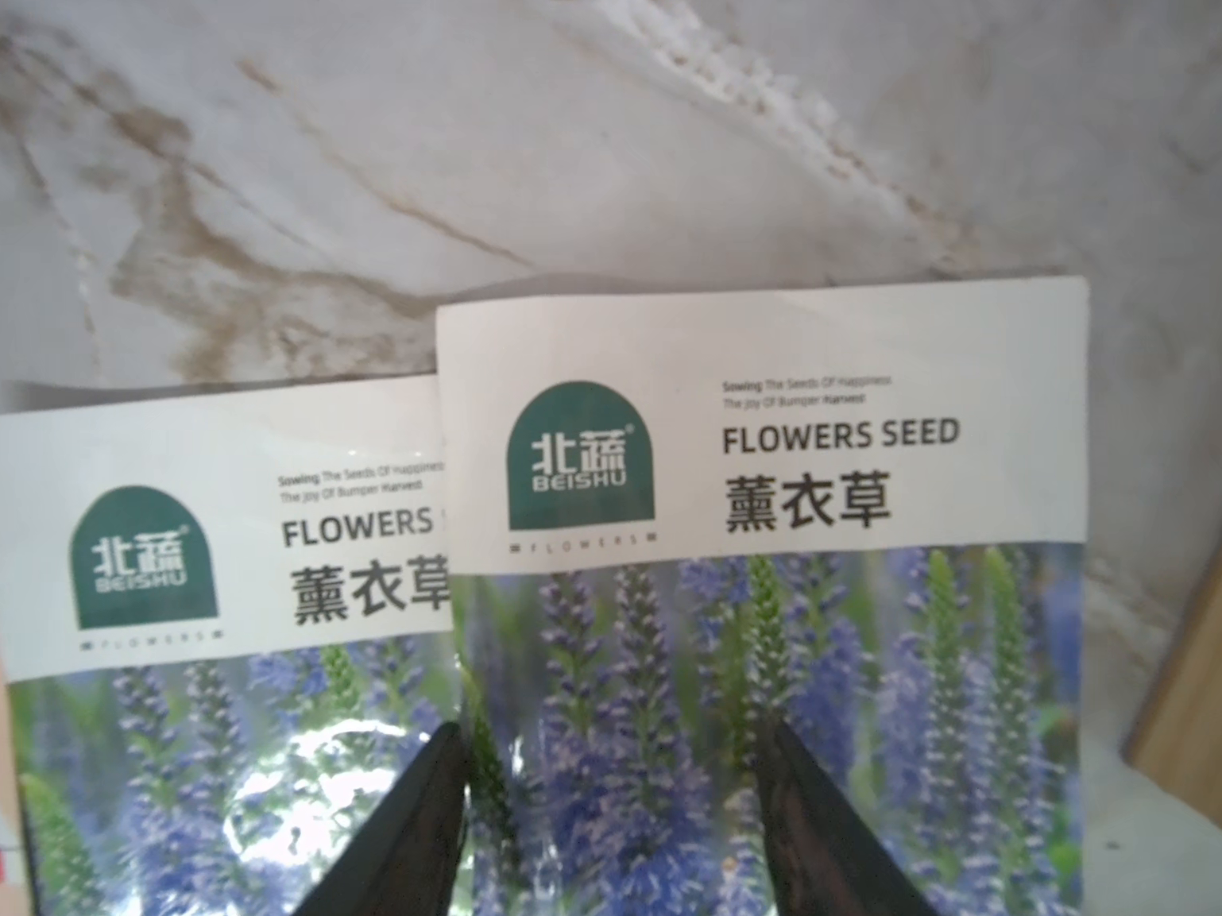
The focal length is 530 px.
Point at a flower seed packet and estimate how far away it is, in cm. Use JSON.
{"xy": [770, 490], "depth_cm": 9.4}
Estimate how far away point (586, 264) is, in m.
0.093
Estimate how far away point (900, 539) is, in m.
0.095
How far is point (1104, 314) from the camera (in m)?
0.094
